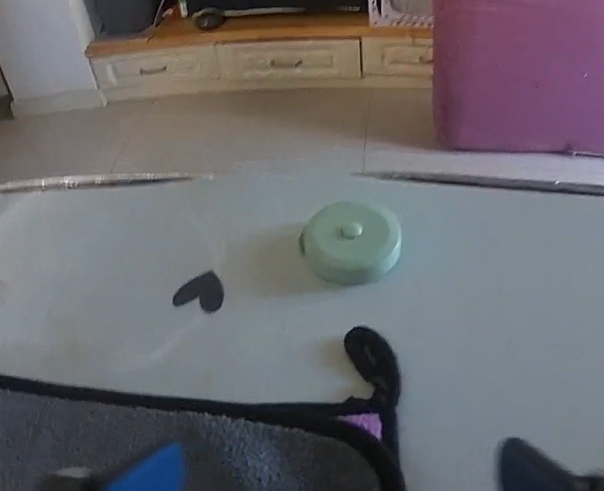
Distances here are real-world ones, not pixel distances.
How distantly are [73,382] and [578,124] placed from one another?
1529 millimetres

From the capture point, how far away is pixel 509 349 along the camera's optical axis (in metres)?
0.232

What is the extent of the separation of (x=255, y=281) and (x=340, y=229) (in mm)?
51

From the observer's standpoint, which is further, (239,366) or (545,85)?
(545,85)

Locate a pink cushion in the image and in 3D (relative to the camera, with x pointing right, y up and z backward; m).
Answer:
(560, 28), at (0.655, 0.585, -1.231)

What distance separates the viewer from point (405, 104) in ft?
5.593

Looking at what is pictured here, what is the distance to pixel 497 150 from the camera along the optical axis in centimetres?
150.1

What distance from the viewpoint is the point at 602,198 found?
29.5cm

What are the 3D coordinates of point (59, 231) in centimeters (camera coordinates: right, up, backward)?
(-15.6, 1.2, -32.7)

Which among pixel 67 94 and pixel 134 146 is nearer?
pixel 134 146

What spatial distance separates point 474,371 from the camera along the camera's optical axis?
0.227m

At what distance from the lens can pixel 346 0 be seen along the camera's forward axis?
1.622m

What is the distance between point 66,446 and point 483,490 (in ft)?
0.587

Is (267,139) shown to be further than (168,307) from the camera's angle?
Yes

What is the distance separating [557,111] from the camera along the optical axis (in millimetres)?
1387

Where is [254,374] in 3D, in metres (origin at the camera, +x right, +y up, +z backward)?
(-0.022, -0.057, -0.239)

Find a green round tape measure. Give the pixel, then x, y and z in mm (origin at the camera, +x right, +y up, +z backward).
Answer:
(352,253), at (25, -4, -269)

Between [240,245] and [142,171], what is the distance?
1.419 metres

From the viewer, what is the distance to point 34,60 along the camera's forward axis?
6.023 feet
